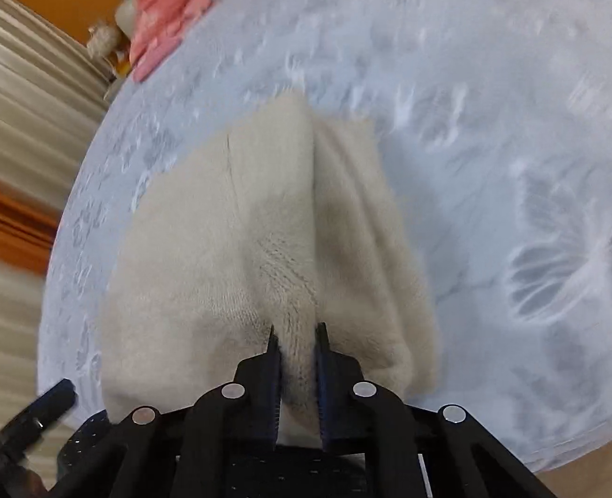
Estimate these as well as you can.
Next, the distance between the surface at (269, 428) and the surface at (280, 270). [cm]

8.2 centimetres.

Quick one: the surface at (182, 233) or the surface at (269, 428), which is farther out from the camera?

The surface at (182, 233).

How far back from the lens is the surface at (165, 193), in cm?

24.1 centimetres.

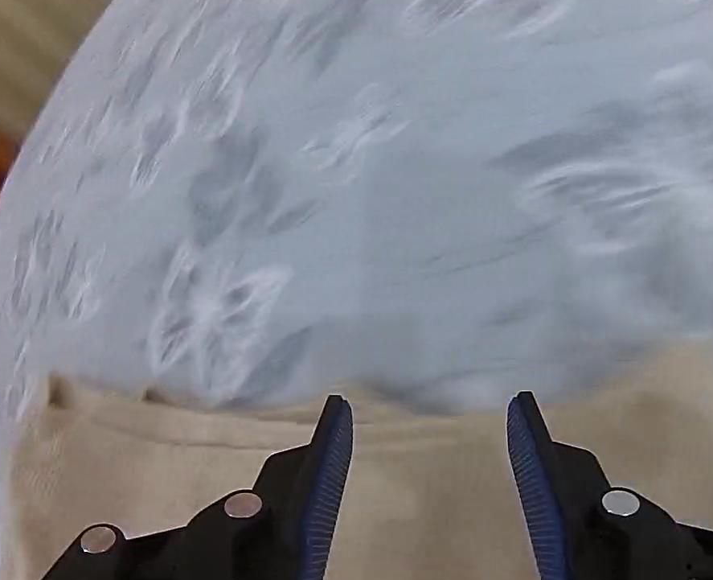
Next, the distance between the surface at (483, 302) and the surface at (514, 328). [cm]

2.0 centimetres.

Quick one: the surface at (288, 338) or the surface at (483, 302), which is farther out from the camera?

The surface at (288, 338).

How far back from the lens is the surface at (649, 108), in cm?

21.0 centimetres.

